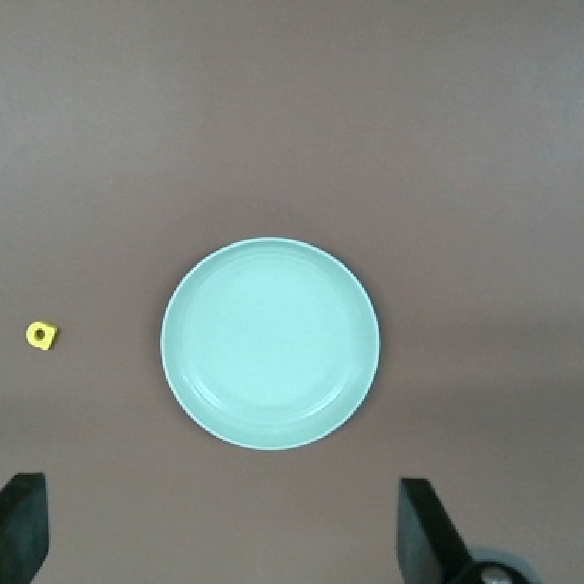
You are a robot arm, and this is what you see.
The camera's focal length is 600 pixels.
How far apart are the jaw tips and the green plate at pixel (268, 333)?
=> 39.8 cm
